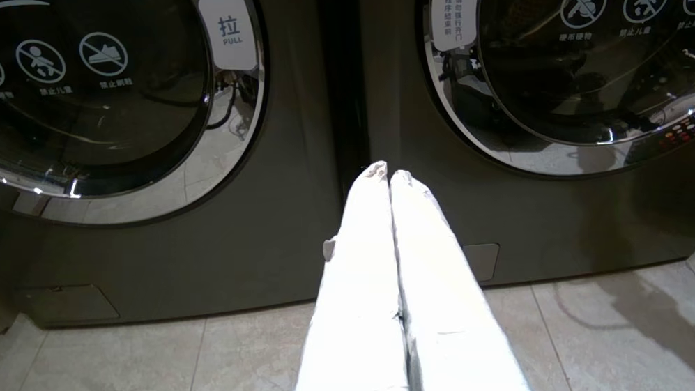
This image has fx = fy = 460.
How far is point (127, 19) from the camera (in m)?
0.529
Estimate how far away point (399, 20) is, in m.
0.544
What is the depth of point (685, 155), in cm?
71.4
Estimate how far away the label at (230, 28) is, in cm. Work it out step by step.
Real size ≈ 5.3 cm
Edge pixels: (209, 35), (251, 23)
Apparent size = √((251 - 209)² + (35 - 23)²) = 44 px
Depth = focal length · real size / apparent size = 460 · 5.3 / 44 = 55.4 cm
